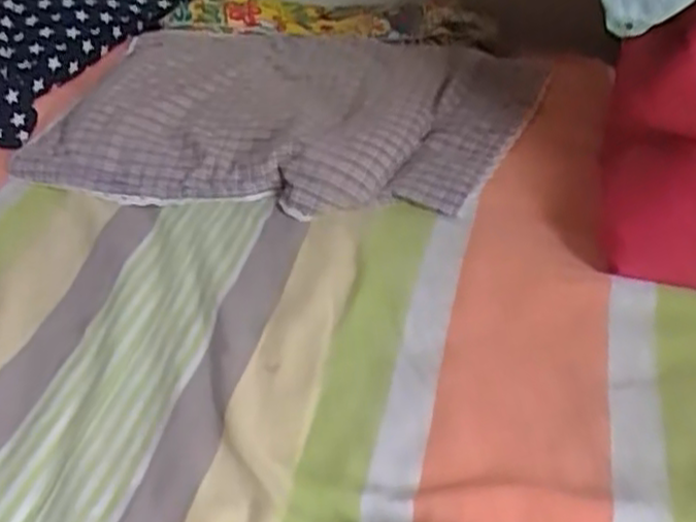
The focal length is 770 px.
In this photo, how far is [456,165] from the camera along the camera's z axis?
745 millimetres

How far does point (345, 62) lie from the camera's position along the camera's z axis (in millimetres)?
891

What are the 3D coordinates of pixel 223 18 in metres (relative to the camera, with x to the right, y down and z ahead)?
(-0.161, -0.314, 0.984)

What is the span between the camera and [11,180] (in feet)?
2.459

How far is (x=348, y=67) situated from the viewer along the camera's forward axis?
2.912 ft

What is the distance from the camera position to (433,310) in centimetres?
60.0

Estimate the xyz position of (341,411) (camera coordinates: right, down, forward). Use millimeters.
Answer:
(-5, 103, 537)

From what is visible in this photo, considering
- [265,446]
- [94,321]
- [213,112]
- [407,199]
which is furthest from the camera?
[213,112]

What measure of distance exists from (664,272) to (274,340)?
301 mm

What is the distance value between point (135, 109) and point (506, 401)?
19.14 inches

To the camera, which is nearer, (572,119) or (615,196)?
(615,196)

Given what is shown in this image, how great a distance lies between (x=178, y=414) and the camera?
20.78 inches

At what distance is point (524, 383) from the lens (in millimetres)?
539

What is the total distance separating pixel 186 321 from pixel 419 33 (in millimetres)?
532

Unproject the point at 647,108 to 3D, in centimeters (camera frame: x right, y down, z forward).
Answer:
(22.9, -11.7, 61.4)

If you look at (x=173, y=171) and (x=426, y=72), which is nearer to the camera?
(x=173, y=171)

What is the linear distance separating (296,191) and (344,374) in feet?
0.683

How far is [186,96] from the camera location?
2.641 feet

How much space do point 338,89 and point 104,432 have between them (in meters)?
0.492

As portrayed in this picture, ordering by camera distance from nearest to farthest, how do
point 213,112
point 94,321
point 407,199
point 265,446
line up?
point 265,446
point 94,321
point 407,199
point 213,112

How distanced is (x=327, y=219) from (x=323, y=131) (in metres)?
0.100

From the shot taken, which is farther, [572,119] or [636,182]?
[572,119]

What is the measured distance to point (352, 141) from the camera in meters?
0.731
